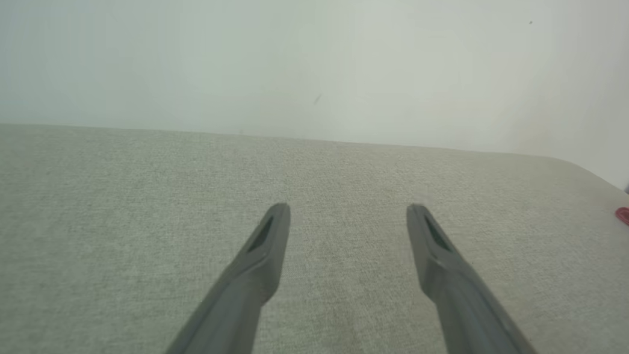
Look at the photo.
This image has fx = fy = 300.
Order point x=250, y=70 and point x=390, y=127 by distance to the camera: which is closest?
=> point x=250, y=70
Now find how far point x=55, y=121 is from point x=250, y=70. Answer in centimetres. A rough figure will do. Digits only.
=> 28
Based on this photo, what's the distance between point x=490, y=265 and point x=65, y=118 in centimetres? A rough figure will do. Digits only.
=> 56
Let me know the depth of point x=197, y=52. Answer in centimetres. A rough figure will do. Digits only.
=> 44
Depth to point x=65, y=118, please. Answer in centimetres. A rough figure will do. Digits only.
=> 44
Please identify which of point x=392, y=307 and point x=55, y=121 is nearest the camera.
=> point x=392, y=307
